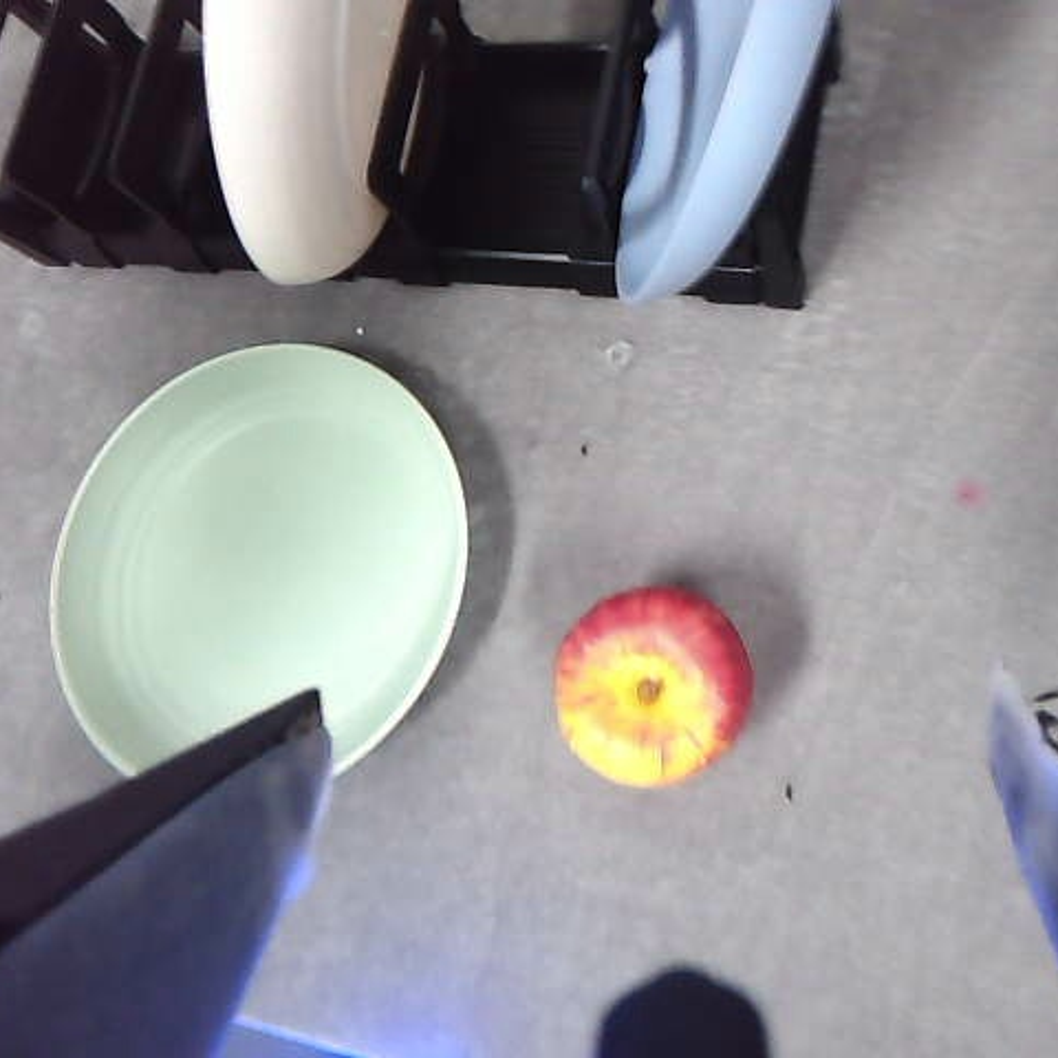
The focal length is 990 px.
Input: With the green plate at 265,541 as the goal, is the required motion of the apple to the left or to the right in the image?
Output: Left
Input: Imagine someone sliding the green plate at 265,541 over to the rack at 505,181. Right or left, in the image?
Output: Right
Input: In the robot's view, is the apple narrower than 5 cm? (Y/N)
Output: N
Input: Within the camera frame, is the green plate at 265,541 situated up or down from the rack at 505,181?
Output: Down
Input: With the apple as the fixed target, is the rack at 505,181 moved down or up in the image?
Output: Down
